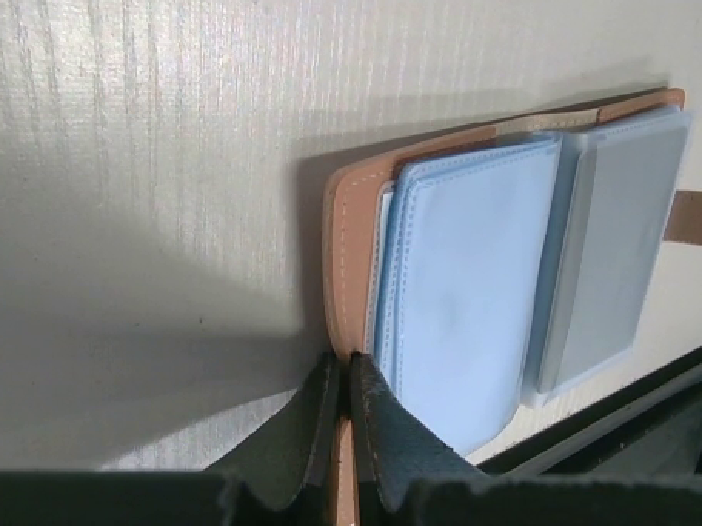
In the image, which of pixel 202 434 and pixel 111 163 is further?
pixel 202 434

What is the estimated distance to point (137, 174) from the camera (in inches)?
4.10

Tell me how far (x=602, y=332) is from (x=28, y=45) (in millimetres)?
198

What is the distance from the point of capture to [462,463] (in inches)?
3.06

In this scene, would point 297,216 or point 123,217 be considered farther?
point 297,216

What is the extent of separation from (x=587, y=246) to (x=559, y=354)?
0.126ft

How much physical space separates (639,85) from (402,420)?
156 mm

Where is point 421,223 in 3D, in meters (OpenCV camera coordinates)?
(0.016, -0.009, 0.136)

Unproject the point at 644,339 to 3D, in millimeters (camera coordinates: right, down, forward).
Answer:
(135, 35, 274)

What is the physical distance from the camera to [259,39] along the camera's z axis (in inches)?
4.35

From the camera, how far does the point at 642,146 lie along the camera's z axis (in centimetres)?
18.8

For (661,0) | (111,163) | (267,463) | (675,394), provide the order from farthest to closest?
(675,394) > (661,0) > (111,163) > (267,463)

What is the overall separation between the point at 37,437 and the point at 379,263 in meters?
0.076

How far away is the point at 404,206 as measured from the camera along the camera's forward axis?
0.131 metres

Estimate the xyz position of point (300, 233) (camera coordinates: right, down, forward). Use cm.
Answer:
(-1.1, -0.6, 13.1)

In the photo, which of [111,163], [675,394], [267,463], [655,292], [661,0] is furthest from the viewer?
[675,394]

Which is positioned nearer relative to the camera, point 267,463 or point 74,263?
point 267,463

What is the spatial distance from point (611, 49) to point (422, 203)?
0.304 ft

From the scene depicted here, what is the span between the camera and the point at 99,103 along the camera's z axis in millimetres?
97

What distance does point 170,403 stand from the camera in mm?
124

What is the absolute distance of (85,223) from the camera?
0.101 metres

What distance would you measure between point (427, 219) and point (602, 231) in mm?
81

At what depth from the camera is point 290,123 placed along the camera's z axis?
12.0cm
